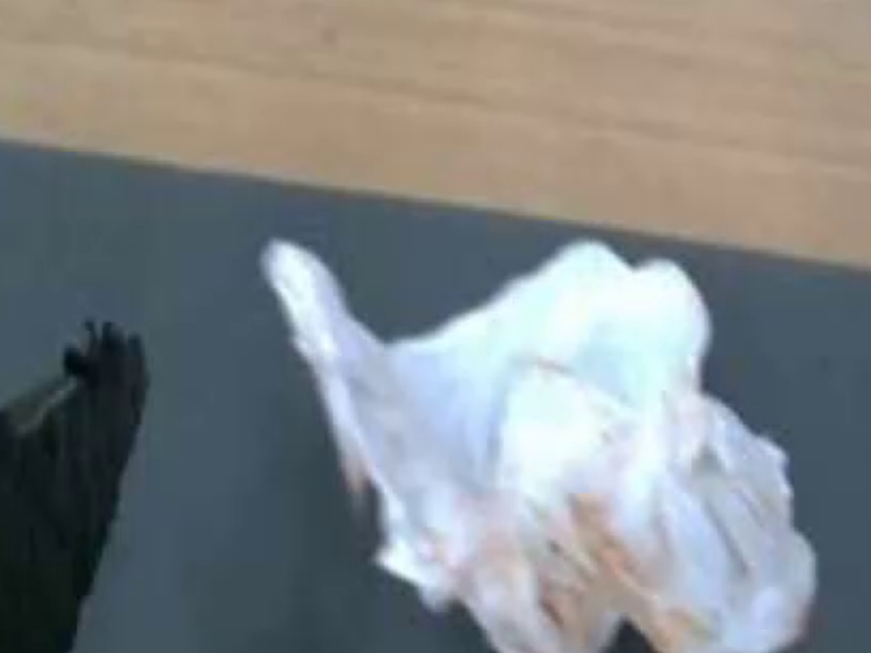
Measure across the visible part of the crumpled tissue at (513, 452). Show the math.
True size ≈ 5.8 cm
Edges: (376, 507), (704, 377)
Size in the image = √((704 - 376)² + (507 - 377)²) = 353 px
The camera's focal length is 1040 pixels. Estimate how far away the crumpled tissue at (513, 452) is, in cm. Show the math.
Depth = focal length × true size / size in the image = 1040 × 5.8 / 353 = 17.1 cm
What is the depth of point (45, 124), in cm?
20.8
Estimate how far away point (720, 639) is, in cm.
15.7
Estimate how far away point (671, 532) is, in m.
0.161
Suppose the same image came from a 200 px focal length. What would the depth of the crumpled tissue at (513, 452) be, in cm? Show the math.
Depth = focal length × true size / size in the image = 200 × 5.8 / 353 = 3.3 cm
